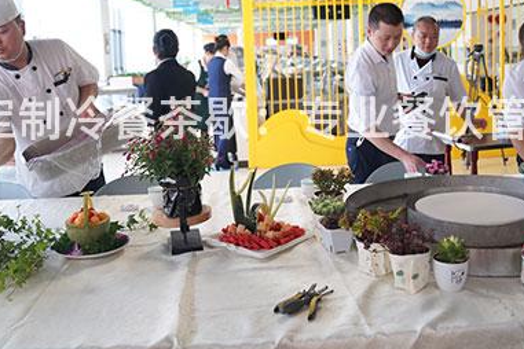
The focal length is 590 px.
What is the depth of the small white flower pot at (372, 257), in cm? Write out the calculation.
Edges: (375, 243), (375, 277)
Physical span ≈ 9.3 cm
Span in the image = 277 - 243 = 34 px
Depth = focal length * physical span / span in the image = 590 * 9.3 / 34 = 161.4 cm
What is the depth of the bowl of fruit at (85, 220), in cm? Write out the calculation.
Edges: (82, 196), (109, 228)
Physical span ≈ 13.4 cm
Span in the image = sqrt((109 - 82)^2 + (228 - 196)^2) = 42 px
Depth = focal length * physical span / span in the image = 590 * 13.4 / 42 = 188.2 cm
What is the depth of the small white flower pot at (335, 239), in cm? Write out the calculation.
Edges: (316, 230), (354, 243)
Physical span ≈ 12.1 cm
Span in the image = sqrt((354 - 316)^2 + (243 - 230)^2) = 40 px
Depth = focal length * physical span / span in the image = 590 * 12.1 / 40 = 178.5 cm
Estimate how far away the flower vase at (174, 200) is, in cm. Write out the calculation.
Edges: (162, 199), (201, 199)
Physical span ≈ 13.2 cm
Span in the image = 201 - 162 = 39 px
Depth = focal length * physical span / span in the image = 590 * 13.2 / 39 = 199.7 cm
